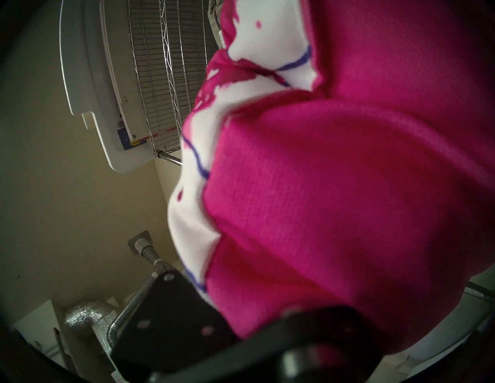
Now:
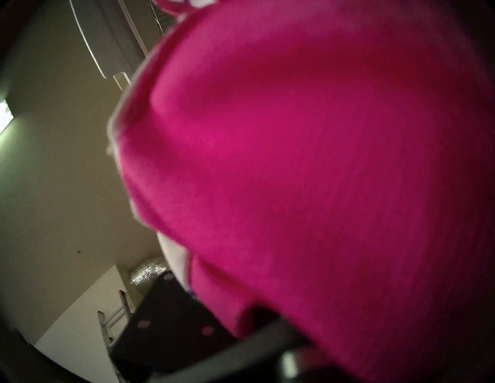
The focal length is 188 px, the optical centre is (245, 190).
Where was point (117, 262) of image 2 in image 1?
[53, 298]
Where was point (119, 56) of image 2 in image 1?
[91, 94]
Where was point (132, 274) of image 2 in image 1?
[66, 314]
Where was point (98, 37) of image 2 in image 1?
[75, 70]
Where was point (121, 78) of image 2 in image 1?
[89, 117]
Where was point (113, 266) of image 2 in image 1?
[48, 301]
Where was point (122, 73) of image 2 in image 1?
[91, 113]
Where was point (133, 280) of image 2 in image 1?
[67, 321]
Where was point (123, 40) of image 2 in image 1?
[98, 79]
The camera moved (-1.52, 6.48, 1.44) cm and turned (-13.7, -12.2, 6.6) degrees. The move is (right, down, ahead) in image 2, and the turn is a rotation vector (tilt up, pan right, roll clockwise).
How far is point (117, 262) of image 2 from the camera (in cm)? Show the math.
Match in image 1: (53, 298)
Lens distortion: too large to triangulate
Depth by eye ≈ 213.1 cm
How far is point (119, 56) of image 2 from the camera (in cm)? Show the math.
Match in image 1: (91, 94)
Lens distortion: too large to triangulate
Depth by eye ≈ 57.7 cm
